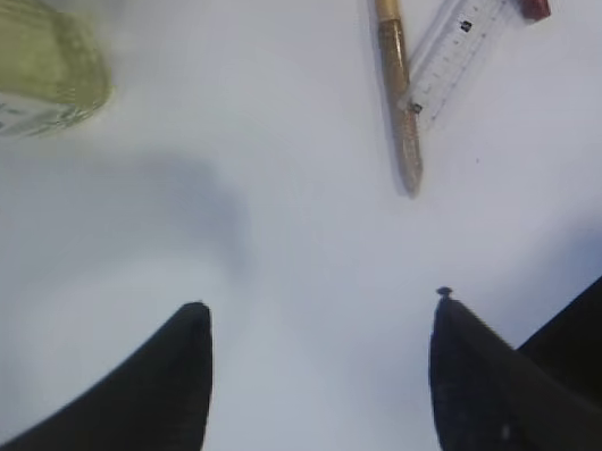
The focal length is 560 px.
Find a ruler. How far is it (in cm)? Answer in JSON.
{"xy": [478, 7], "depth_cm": 31.1}
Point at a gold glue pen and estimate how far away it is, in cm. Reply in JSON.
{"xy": [395, 69], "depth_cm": 30.4}
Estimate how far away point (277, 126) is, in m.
0.32
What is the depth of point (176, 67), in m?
0.32
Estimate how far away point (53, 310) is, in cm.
33.1
